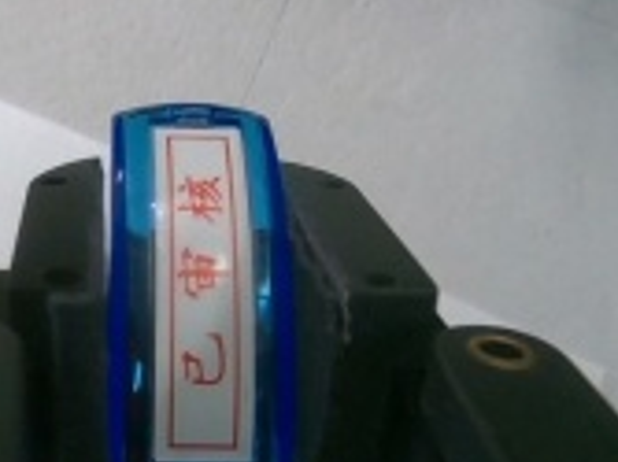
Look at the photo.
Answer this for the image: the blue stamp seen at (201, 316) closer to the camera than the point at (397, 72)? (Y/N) Y
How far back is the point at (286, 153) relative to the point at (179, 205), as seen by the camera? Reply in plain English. Roughly 8.8 centimetres.
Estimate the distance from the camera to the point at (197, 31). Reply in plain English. It's roughly 19.7 centimetres from the lens.
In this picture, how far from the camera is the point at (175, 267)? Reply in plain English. It's about 9.5 centimetres away.
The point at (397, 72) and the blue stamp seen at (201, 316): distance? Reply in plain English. Roughly 12.6 centimetres in a straight line.
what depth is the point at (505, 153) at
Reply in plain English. The camera is 20.4 centimetres from the point at (505, 153).
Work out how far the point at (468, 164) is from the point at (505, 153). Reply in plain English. 1.0 centimetres
